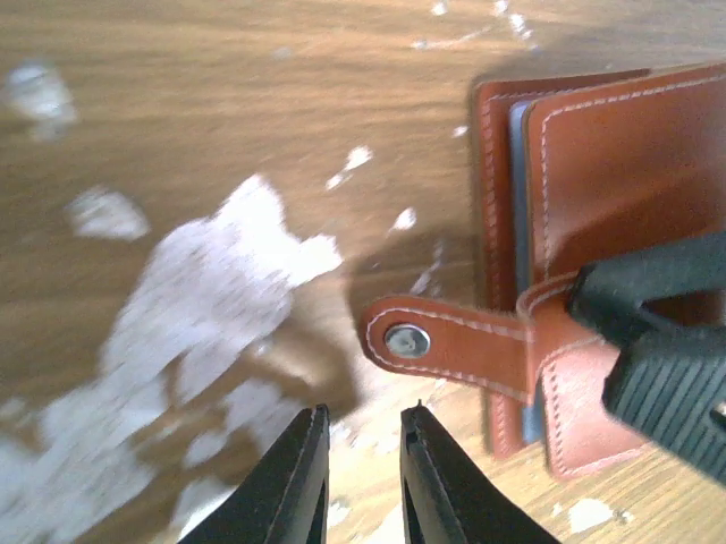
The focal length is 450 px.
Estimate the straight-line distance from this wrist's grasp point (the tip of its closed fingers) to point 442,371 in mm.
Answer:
22

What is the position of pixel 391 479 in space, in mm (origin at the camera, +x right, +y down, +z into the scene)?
(8, 52, 114)

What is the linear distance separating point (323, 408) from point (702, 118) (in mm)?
116

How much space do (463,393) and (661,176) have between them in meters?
0.075

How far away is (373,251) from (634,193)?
2.64 inches

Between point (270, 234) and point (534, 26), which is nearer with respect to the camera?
point (270, 234)

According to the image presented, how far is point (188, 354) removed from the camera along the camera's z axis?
83mm

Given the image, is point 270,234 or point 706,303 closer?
point 270,234

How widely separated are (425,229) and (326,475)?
0.197ft

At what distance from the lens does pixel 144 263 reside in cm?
7.6

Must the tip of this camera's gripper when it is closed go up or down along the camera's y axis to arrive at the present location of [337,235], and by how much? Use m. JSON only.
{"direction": "up", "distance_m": 0.043}

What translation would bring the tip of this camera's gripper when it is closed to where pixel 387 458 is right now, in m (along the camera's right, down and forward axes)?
(0.006, 0.012, 0.016)

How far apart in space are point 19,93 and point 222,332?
0.049 m

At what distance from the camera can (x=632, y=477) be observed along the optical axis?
0.179 m

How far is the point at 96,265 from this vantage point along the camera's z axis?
0.238ft

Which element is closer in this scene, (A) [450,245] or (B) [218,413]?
(B) [218,413]

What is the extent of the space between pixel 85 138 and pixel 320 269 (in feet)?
0.152

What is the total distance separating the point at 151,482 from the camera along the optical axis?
84 millimetres

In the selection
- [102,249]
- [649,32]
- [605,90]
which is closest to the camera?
[102,249]

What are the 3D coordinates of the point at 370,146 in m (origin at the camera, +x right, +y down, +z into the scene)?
(0.002, -0.027, 0.093)

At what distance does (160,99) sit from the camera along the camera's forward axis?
7.2cm

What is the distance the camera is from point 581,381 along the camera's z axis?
115mm

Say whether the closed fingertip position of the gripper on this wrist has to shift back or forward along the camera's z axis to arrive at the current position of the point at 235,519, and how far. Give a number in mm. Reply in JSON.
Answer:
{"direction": "back", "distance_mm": 41}

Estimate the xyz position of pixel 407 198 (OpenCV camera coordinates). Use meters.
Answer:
(0.010, -0.017, 0.100)

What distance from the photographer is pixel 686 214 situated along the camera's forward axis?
0.116 metres

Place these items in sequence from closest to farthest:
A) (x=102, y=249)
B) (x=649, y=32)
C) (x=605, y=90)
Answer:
(x=102, y=249) → (x=605, y=90) → (x=649, y=32)

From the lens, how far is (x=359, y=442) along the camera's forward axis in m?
0.106
